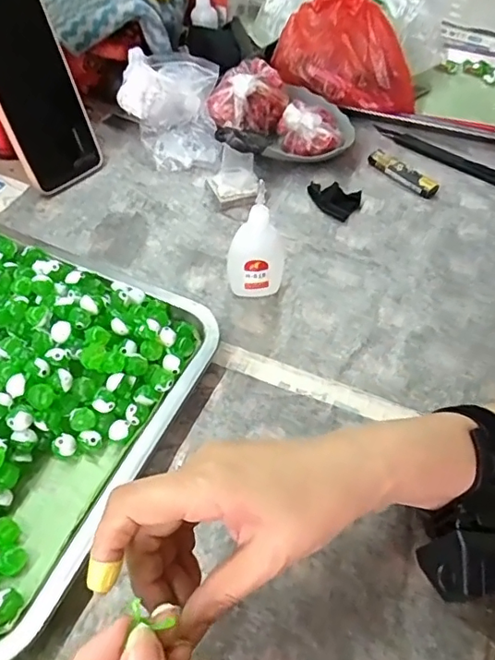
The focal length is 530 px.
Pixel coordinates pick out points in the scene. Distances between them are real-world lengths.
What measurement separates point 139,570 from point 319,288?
27.9cm

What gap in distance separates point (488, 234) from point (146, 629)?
1.462ft

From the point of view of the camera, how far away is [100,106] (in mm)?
576

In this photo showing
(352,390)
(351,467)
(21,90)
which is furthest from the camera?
(21,90)

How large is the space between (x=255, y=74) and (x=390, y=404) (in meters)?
0.371

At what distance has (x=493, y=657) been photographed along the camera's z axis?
0.285m

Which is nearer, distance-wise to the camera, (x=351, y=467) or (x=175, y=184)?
(x=351, y=467)

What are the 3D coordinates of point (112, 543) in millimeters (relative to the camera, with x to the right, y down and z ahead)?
(-55, 87, 214)

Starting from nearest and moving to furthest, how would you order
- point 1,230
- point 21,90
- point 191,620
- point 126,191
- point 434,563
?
point 191,620 < point 434,563 < point 1,230 < point 126,191 < point 21,90

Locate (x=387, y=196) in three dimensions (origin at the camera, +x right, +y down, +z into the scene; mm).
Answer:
(140, -134, 527)

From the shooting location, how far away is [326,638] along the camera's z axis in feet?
0.937

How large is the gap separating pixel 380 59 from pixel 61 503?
527 millimetres

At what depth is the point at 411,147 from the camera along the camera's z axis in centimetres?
58.0

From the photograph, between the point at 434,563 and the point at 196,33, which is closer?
the point at 434,563

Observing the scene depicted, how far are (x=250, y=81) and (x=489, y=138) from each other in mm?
276

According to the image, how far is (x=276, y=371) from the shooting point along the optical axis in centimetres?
39.2

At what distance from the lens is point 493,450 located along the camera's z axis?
0.912 feet

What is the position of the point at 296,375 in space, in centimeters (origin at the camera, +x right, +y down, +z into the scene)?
(3.7, 3.4, 39.1)

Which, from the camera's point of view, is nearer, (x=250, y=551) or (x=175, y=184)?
(x=250, y=551)

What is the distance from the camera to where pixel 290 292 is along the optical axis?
44.3cm

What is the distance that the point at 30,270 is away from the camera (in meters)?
0.406

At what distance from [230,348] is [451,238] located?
9.66 inches

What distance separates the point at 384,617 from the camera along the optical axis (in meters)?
0.294
